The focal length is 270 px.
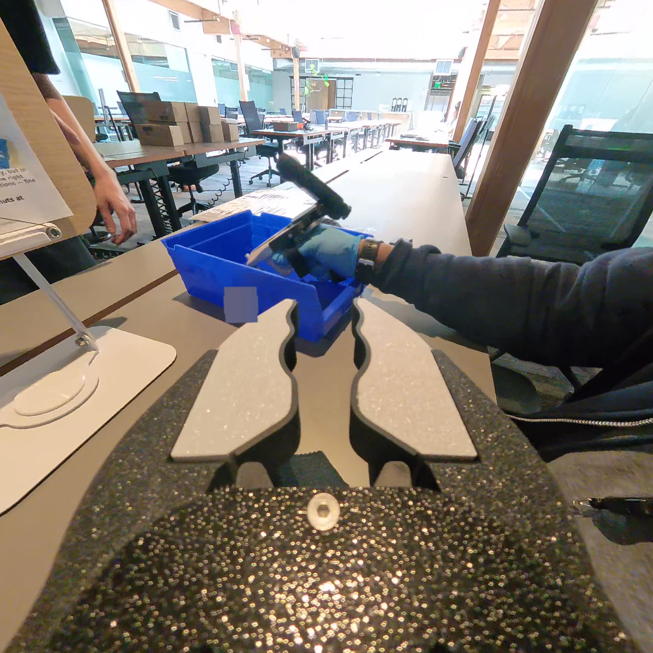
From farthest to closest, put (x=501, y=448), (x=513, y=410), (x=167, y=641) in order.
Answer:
(x=513, y=410)
(x=501, y=448)
(x=167, y=641)

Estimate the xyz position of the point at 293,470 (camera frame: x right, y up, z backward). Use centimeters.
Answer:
(-3.2, -13.7, -26.1)

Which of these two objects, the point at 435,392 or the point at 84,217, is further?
the point at 84,217

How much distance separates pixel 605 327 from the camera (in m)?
0.306

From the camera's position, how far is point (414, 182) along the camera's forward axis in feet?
4.501

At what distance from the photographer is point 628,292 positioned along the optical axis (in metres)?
0.289

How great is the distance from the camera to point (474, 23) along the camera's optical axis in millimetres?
4443

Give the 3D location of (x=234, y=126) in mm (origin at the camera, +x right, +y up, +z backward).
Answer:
(-869, 1887, -2579)

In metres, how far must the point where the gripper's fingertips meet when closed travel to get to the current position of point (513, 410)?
0.379

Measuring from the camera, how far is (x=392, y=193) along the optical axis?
1174 millimetres

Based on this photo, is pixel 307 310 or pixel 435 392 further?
pixel 307 310

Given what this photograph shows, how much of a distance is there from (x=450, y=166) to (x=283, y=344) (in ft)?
7.220

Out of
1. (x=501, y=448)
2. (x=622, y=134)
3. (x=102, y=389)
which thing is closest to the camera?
(x=501, y=448)

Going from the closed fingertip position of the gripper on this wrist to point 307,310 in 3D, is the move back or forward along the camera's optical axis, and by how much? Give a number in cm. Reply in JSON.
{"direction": "forward", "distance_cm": 21.5}

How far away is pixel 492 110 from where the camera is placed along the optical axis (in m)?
4.209

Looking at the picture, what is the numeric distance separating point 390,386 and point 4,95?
0.442m

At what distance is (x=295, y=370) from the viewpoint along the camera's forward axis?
362 millimetres

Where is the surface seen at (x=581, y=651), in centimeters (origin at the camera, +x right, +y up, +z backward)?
(3.3, -4.2, -3.5)

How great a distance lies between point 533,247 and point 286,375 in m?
1.682

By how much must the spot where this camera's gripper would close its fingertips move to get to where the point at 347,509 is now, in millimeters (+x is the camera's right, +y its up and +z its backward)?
(4, -44, 94)

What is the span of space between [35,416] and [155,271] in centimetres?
34.5

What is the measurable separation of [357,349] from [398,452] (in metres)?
0.045

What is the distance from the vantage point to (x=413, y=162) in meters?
1.976

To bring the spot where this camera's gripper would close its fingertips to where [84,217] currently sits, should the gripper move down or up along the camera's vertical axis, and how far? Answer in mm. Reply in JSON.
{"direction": "up", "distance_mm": 121}

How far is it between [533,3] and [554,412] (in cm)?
716.1

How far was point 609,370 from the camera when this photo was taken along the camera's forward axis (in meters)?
0.311

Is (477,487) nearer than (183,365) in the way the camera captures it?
Yes
